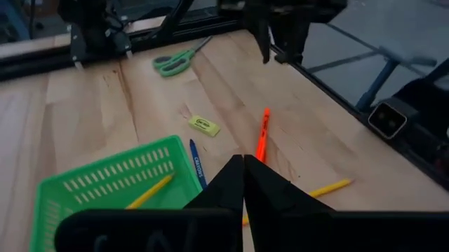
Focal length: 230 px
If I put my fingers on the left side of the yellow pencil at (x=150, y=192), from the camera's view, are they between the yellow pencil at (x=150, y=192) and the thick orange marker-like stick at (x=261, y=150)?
no
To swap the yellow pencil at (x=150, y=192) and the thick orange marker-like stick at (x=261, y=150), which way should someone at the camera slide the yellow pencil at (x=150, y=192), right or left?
right
